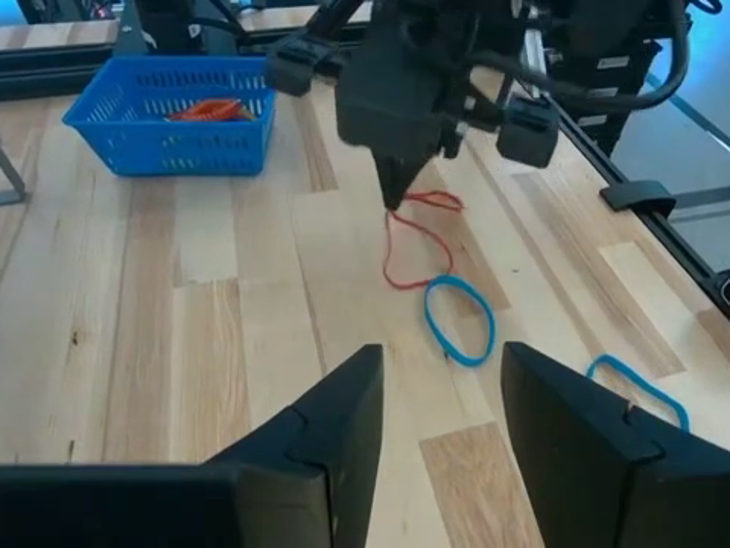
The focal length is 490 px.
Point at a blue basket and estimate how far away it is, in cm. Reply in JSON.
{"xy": [145, 86], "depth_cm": 45.7}
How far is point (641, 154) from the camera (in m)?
2.007
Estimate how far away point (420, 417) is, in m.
0.281
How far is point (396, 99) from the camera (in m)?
0.241
